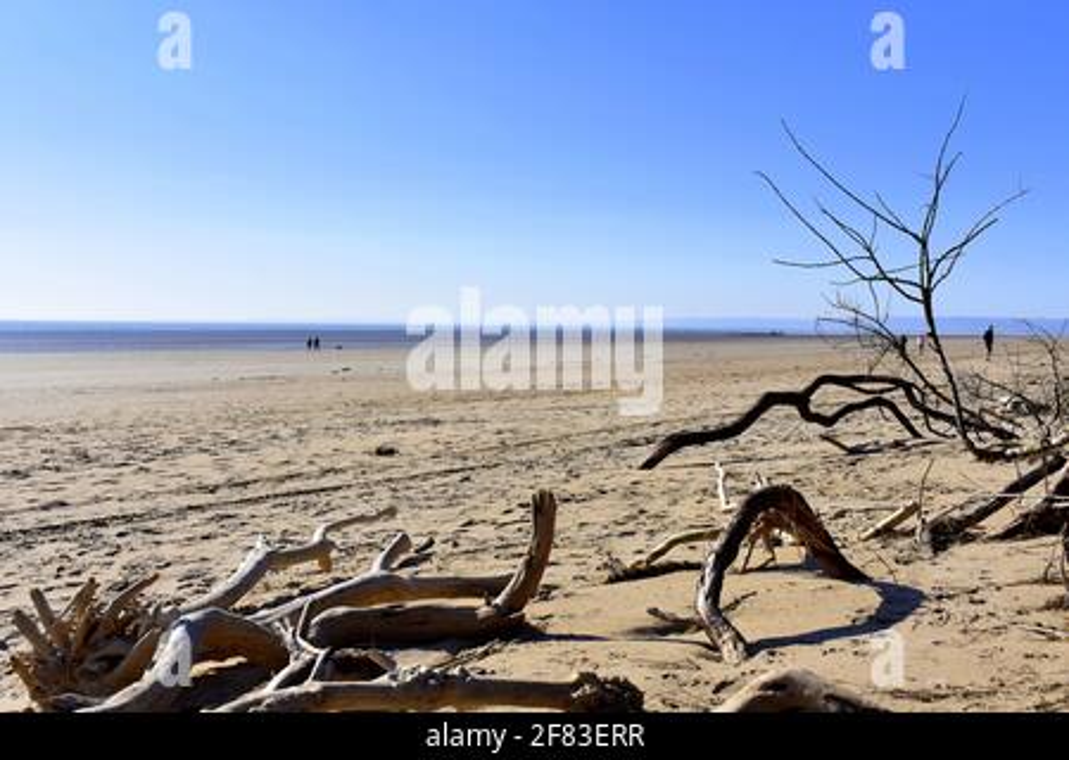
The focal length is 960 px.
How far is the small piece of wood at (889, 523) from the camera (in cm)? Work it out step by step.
Edges: (862, 541), (920, 501)
True size ≈ 42.7 cm
Apparent size = √((920 - 862)² + (541 - 501)²) = 70 px
Depth = focal length · true size / apparent size = 960 · 42.7 / 70 = 585.6 cm
